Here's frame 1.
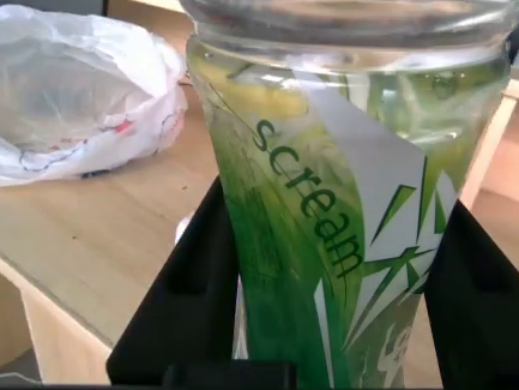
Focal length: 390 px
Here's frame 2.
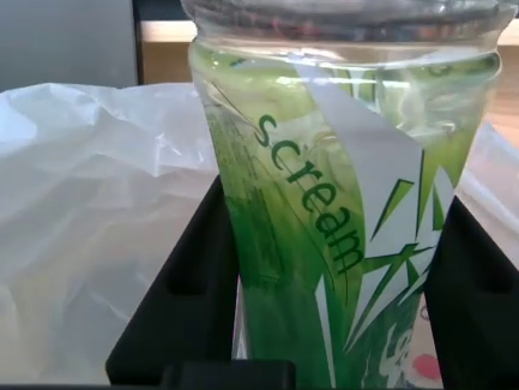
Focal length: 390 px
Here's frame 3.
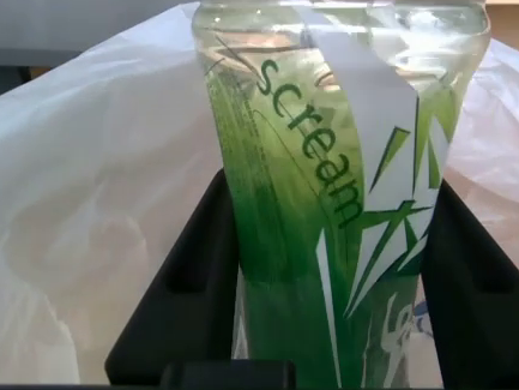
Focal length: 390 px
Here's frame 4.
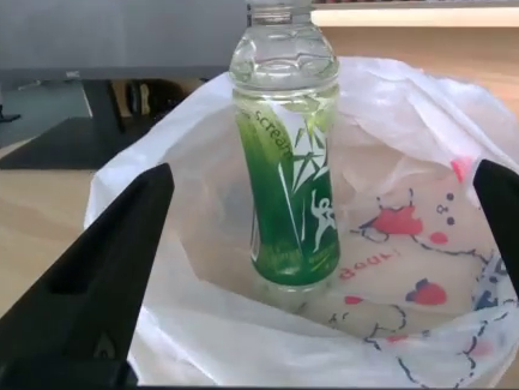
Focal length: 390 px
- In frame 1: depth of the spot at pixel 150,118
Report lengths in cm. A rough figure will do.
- 47 centimetres.
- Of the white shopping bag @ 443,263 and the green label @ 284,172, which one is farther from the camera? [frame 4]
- The white shopping bag.
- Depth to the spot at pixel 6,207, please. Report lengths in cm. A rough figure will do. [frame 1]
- 42 centimetres.
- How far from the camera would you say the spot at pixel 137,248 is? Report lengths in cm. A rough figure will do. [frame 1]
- 38 centimetres.
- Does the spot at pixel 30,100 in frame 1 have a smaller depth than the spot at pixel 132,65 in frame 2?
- No.
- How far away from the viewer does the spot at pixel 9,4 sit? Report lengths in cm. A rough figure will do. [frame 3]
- 36 centimetres.
